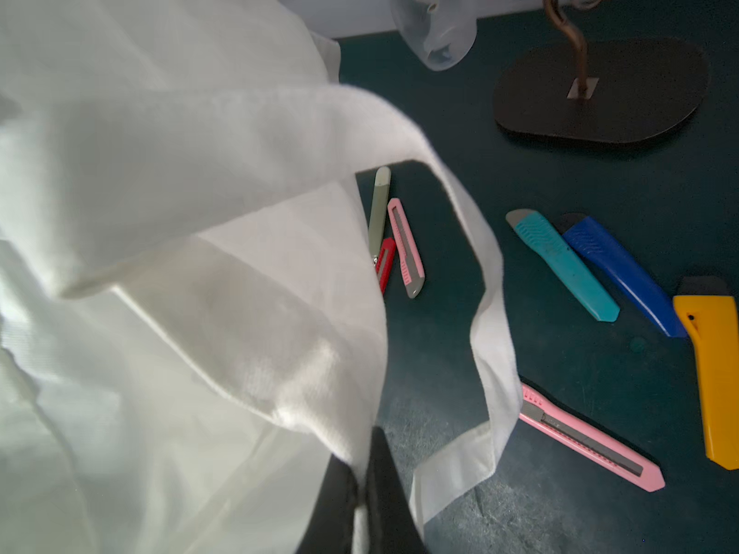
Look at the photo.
Operator: Less than 0.8 m between the lens and the point at (645,103)? (yes/no)
Robot: yes
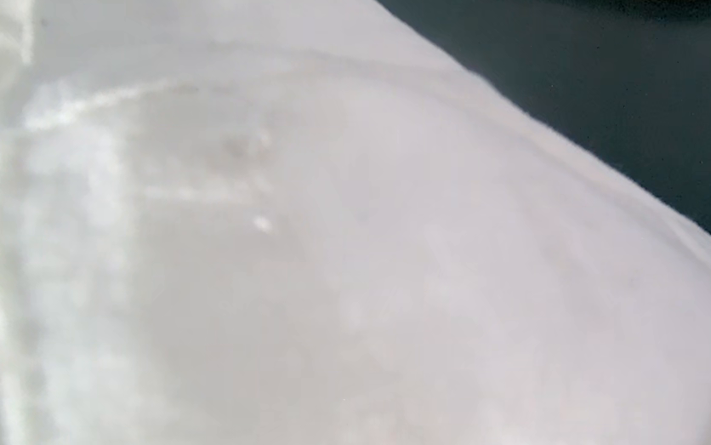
Operator: Less than 0.59 m between the lens and the point at (525,25)? (yes/no)
Robot: yes
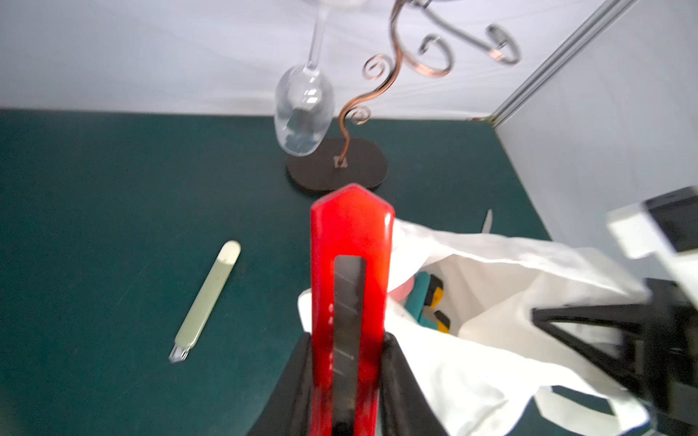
Operator: Less than 0.6 m between the lens and the point at (223,68)? (yes/no)
Robot: yes
